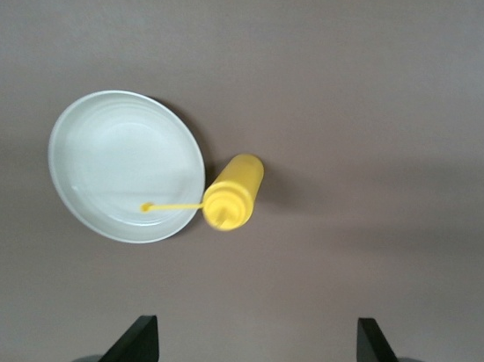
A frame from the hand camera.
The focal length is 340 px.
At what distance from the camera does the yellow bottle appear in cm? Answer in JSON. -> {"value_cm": 30.4}
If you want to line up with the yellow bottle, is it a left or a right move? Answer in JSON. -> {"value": "left"}
